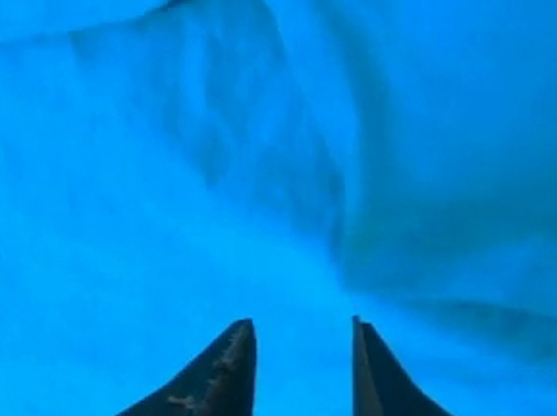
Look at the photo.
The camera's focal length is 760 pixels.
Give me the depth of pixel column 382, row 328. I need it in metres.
0.183 metres
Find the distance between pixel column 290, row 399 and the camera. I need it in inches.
7.9 inches
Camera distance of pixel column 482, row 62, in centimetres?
15.0 centimetres
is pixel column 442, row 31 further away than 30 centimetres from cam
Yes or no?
no
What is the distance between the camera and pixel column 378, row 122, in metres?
0.162 metres
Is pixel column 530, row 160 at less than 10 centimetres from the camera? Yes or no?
no
